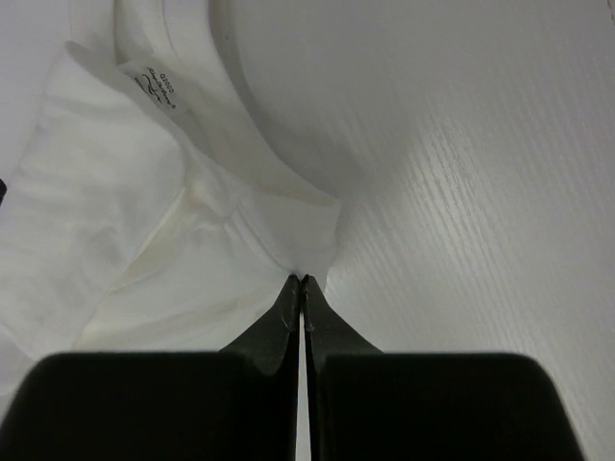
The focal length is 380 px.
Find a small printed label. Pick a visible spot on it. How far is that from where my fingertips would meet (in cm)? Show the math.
Where the fingertips would meet: pixel (300, 283), depth ≈ 14.9 cm
Small printed label: pixel (157, 82), depth ≈ 16.8 cm
Forward = object depth − fingertip depth = 16.8 − 14.9 = 1.9 cm
Right of the fingertips ≈ -6.5 cm
Down from the fingertips ≈ -8.8 cm
Total distance = √(forward² + right² + down²) = √(1.9² + (-6.5)² + (-8.8)²) = 11.1 cm
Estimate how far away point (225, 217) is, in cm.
18.1
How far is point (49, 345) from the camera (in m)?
0.234
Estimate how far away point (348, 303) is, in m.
0.208
